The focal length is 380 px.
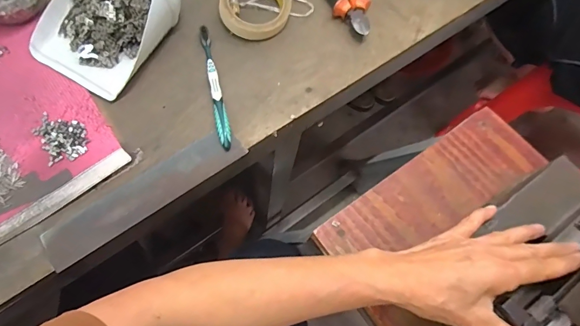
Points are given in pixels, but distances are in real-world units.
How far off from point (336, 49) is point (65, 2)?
37.2cm

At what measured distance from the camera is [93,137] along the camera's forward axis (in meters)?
0.43

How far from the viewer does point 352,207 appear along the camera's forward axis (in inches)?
19.00

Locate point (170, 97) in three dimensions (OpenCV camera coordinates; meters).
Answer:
(-0.156, -0.085, 0.474)

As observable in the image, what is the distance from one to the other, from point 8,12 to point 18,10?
0.01m

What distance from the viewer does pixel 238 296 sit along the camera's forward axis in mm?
317

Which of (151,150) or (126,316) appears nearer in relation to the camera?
(126,316)

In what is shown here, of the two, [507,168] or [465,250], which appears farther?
[507,168]

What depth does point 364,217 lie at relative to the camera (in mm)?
480

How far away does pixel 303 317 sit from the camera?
1.091 feet

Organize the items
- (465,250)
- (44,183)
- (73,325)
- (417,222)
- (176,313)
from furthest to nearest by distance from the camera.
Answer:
1. (417,222)
2. (44,183)
3. (465,250)
4. (176,313)
5. (73,325)

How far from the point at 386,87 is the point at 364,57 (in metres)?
0.82

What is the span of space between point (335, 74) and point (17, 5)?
0.44 meters

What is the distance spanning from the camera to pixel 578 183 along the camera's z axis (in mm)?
416

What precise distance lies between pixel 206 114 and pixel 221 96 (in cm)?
3.0

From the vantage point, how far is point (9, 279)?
0.38 m

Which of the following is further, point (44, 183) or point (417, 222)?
point (417, 222)

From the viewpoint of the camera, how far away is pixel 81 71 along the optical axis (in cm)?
45.6

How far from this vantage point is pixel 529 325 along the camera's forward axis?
32.9 centimetres

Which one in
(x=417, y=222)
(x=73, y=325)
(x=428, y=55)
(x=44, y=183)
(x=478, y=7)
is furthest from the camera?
(x=428, y=55)

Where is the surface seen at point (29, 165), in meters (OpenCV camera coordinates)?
(-0.306, 0.004, 0.412)

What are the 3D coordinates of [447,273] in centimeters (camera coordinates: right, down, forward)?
(12.7, 9.0, 33.4)

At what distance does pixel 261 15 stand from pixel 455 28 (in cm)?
28.5
